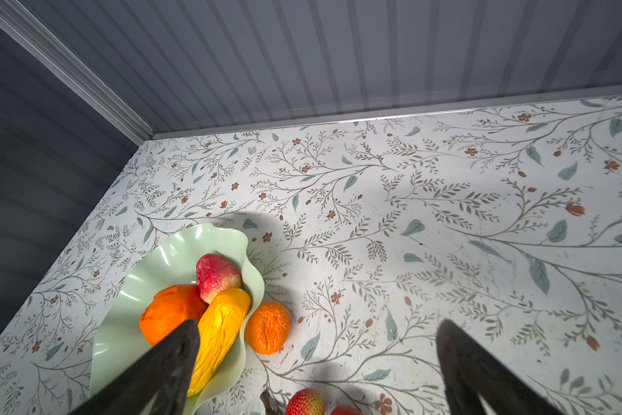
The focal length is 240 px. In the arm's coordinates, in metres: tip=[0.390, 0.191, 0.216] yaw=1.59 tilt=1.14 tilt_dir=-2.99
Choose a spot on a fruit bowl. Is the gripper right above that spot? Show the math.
Fruit bowl: at (166, 268)
Spot straight below the gripper: (374, 369)
Offset right in the image ≈ -0.284 m
Offset up in the image ≈ 0.122 m
Image right, in the arm's axes = (cos(yaw), sin(yaw)) = (cos(1.59), sin(1.59)) = (-0.019, 1.000)
Image up, in the arm's axes = (-sin(yaw), cos(yaw)) = (-1.000, -0.019)
Move = offset right × image right + offset up × image up = -0.284 × (-0.019, 1.000) + 0.122 × (-1.000, -0.019) = (-0.117, -0.286) m
Goal = tip + move = (0.390, 0.191) + (-0.117, -0.286) = (0.273, -0.095) m
Length of the move = √((-0.117)² + (-0.286)²) = 0.309 m
Lined up (within 0.02 m)? 0.309 ≥ 0.02, so no
